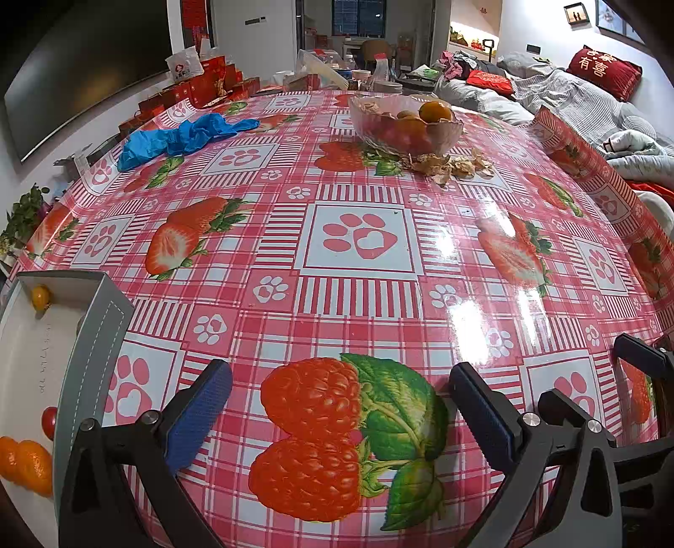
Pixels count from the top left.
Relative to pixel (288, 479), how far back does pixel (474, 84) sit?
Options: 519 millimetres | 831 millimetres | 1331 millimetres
1331 millimetres
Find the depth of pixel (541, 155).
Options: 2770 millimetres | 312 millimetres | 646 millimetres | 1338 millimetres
312 millimetres
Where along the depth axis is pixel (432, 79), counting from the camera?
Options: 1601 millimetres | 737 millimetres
1601 millimetres
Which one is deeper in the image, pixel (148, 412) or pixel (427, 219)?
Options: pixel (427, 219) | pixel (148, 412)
pixel (427, 219)
